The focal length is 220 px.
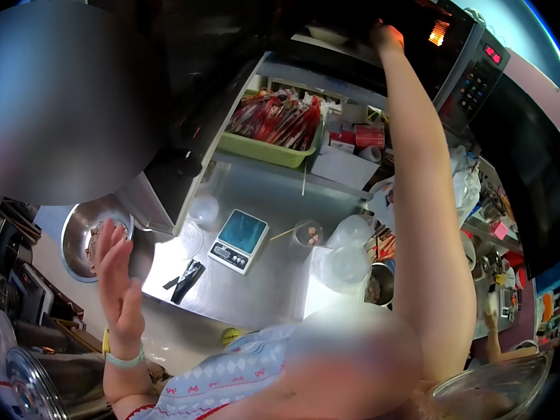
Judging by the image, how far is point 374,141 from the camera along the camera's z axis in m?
0.54

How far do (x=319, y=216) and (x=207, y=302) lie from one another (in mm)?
580

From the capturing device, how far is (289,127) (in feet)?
2.07

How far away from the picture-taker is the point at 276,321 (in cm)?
66.1

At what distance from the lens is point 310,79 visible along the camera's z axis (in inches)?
14.62

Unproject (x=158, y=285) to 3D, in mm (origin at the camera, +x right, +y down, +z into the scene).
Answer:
(-427, 267, 636)

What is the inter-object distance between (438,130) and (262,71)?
0.34 metres

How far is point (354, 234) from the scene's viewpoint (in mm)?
620

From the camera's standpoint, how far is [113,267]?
0.574 feet

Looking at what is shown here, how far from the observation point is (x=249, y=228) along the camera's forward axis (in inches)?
30.22

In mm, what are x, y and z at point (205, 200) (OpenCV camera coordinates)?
(-288, -36, 794)

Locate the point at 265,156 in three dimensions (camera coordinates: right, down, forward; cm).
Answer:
(-4.1, -15.4, 61.4)

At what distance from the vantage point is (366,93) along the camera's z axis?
1.236ft

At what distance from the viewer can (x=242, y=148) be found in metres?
0.61
